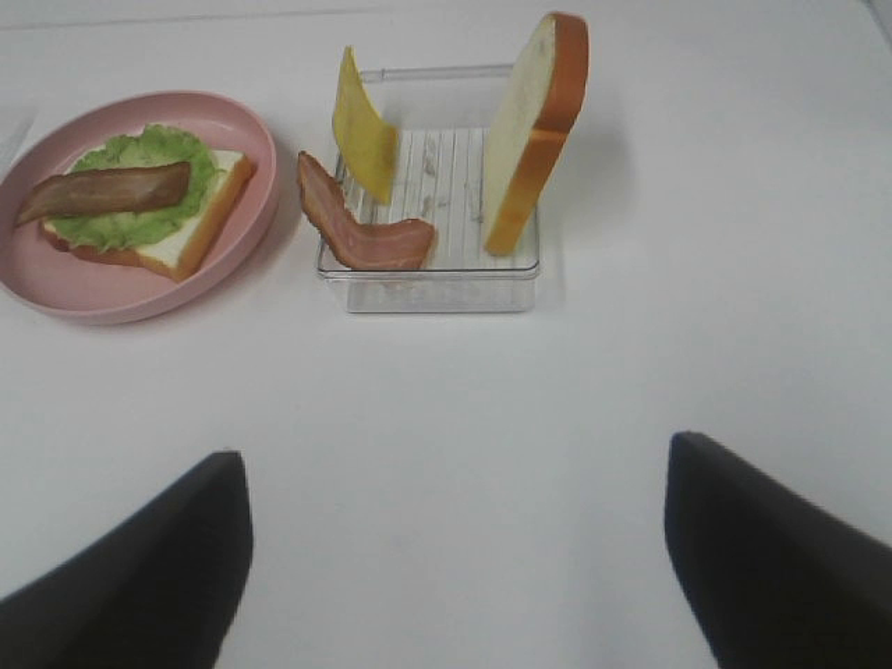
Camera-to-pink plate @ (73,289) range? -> approx. 471 millimetres
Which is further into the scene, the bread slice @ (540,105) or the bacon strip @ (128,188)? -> the bacon strip
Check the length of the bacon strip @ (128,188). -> approx. 120 millimetres
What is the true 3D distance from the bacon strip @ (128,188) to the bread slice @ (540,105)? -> approx. 293 millimetres
